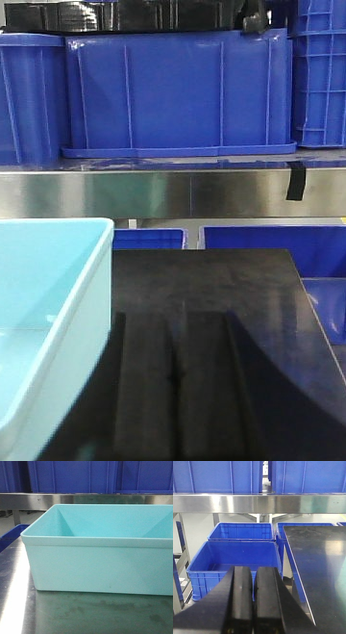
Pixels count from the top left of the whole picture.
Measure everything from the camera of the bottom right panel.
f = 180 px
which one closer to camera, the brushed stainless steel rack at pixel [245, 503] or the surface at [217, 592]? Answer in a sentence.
Of the brushed stainless steel rack at pixel [245, 503] and the surface at [217, 592], the one in front from the camera's view is the surface at [217, 592].
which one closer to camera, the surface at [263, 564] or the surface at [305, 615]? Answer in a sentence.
Of the surface at [263, 564] and the surface at [305, 615], the one in front from the camera's view is the surface at [305, 615].
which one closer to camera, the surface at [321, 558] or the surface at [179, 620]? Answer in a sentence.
Of the surface at [321, 558] and the surface at [179, 620], the one in front from the camera's view is the surface at [179, 620].
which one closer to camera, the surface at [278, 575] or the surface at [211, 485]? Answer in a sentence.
Of the surface at [278, 575] and the surface at [211, 485], the one in front from the camera's view is the surface at [278, 575].
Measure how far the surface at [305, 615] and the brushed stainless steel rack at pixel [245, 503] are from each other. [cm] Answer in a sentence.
The distance from the surface at [305, 615] to the brushed stainless steel rack at pixel [245, 503] is 52.0 cm.
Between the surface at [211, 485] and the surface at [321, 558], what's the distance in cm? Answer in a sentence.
From the surface at [211, 485] to the surface at [321, 558] it is 41.6 cm.
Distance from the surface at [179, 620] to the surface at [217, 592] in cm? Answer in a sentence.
The Euclidean distance from the surface at [217, 592] to the surface at [179, 620] measures 2.7 cm.
